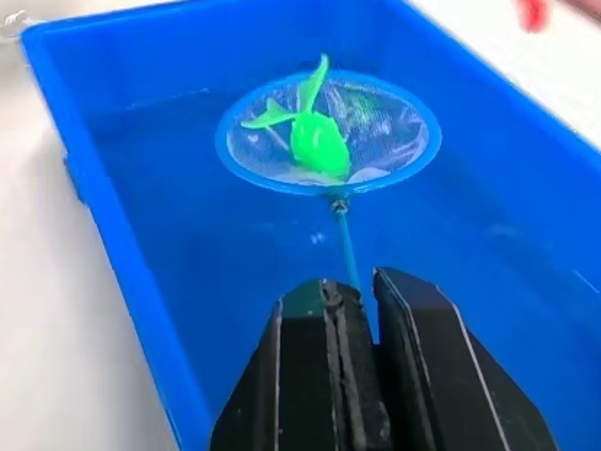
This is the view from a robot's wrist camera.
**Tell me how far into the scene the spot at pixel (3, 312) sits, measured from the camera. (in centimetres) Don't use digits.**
twenty-four centimetres

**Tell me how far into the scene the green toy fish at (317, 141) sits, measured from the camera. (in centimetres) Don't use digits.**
nineteen centimetres

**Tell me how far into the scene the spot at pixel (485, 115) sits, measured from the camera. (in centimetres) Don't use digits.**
twenty-four centimetres

